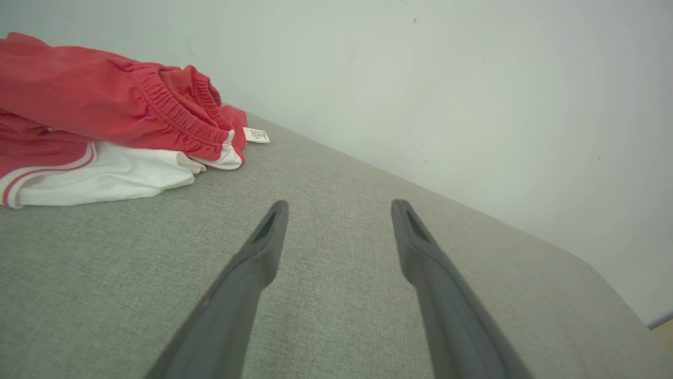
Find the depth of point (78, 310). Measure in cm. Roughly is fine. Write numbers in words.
Fifteen centimetres

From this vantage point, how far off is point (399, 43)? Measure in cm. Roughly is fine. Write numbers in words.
Fifty centimetres

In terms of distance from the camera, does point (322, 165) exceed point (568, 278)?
No

